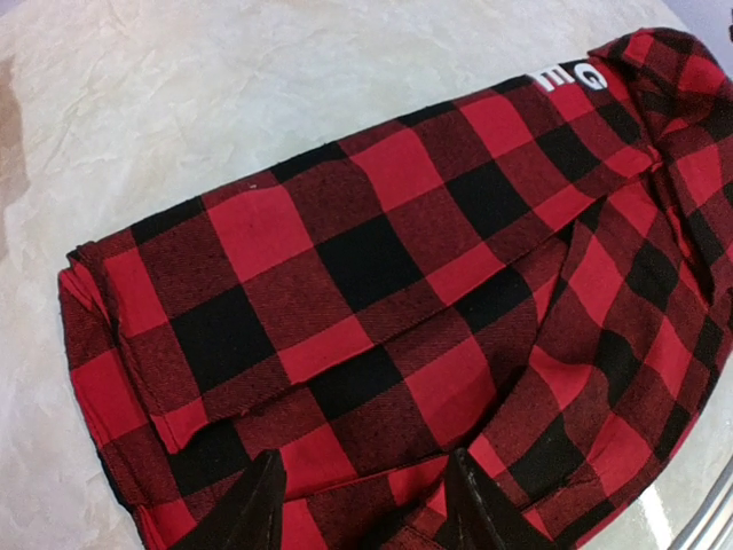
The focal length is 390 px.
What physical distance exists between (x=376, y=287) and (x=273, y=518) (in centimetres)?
11.8

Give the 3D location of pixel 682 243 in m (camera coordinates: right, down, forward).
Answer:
(0.223, -0.018, 0.210)

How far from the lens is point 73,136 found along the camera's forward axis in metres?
0.196

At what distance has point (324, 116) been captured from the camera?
0.219m

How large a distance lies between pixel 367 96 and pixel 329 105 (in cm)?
2.5

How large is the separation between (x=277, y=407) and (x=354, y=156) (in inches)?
5.16

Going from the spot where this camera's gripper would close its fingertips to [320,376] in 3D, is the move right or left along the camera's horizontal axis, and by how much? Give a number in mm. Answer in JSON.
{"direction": "left", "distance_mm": 20}

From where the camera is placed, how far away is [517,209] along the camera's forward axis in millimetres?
205

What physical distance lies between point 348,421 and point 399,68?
217 millimetres

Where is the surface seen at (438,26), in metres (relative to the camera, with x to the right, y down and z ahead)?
(0.057, -0.185, 0.256)

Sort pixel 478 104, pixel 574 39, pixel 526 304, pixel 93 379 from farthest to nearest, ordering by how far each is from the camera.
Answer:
pixel 574 39 → pixel 478 104 → pixel 526 304 → pixel 93 379

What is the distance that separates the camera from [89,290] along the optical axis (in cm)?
15.1

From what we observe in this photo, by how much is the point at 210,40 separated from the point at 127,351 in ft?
0.694

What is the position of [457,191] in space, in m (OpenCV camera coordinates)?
(0.051, -0.042, 0.205)

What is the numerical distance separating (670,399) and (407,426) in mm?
167

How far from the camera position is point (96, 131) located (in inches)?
7.82

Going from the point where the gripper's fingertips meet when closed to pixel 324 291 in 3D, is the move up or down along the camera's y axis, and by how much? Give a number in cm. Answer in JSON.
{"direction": "up", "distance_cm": 4.2}

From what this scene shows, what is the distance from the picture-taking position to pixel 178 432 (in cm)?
14.1

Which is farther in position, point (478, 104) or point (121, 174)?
point (478, 104)

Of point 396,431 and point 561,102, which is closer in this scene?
point 396,431

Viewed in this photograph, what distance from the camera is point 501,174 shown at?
0.211 metres

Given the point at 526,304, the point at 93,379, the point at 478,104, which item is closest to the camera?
the point at 93,379

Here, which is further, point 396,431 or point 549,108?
point 549,108

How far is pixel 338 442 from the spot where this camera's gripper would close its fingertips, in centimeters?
8.0

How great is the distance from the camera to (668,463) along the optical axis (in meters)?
0.165

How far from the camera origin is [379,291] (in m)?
0.181

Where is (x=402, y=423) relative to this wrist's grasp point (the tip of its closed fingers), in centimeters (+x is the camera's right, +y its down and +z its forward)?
(1.8, 1.9, 8.0)
